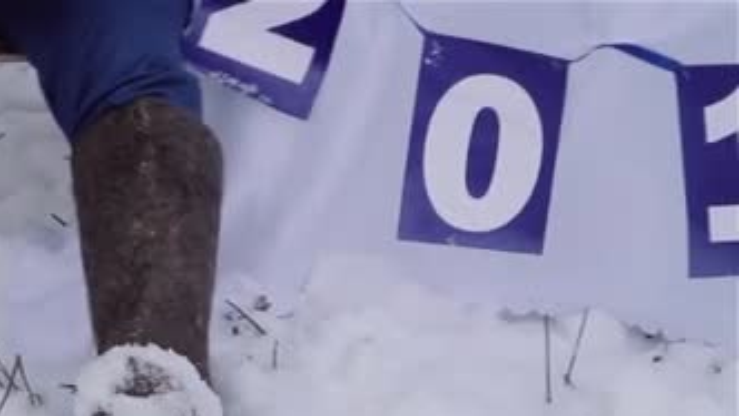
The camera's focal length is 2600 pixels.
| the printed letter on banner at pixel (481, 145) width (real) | 0.13 meters |
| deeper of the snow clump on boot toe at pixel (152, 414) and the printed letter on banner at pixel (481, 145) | the printed letter on banner |
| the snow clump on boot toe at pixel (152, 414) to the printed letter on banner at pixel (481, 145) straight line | 0.53 meters |
